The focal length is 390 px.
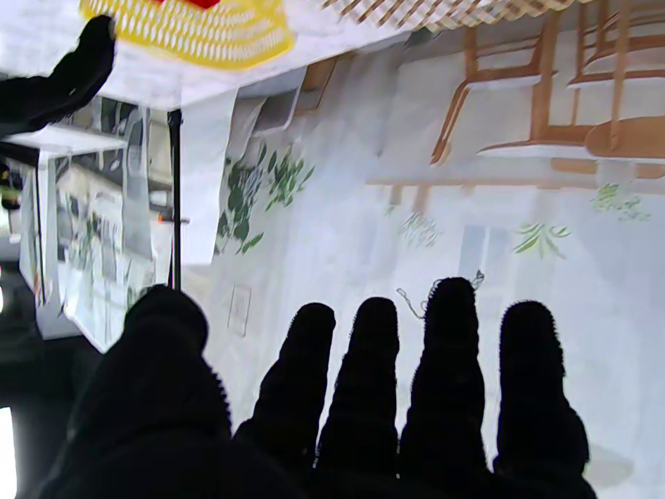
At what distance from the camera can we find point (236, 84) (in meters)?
0.722

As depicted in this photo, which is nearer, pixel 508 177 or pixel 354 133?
pixel 508 177

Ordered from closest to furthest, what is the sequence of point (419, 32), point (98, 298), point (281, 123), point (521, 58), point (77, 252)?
point (521, 58) → point (419, 32) → point (281, 123) → point (98, 298) → point (77, 252)

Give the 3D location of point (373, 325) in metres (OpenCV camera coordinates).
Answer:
(0.015, 0.027, 0.135)

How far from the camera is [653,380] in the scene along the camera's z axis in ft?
1.604

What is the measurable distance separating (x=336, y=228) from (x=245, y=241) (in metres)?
0.329

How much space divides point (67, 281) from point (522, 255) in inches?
119.84

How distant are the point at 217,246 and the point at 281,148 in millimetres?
362

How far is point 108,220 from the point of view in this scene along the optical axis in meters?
2.087

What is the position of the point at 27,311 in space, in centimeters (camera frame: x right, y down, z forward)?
(-393.7, 80.2, 503.9)

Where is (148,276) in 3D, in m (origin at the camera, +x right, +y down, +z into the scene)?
(-0.797, 0.121, 1.698)

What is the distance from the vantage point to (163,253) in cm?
158.8

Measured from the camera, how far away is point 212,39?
44.5 centimetres

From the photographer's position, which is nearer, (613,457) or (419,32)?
(613,457)

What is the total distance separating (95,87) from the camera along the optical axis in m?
0.269

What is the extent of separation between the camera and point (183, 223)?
1.312 m

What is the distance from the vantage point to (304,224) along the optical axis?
910 mm

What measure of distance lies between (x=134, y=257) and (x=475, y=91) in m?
1.667

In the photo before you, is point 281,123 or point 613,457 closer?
point 613,457

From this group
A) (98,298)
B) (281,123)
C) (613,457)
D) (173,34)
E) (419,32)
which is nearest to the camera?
(173,34)

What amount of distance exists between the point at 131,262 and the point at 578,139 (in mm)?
1850

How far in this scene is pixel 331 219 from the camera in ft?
2.811

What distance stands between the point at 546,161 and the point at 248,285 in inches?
29.35
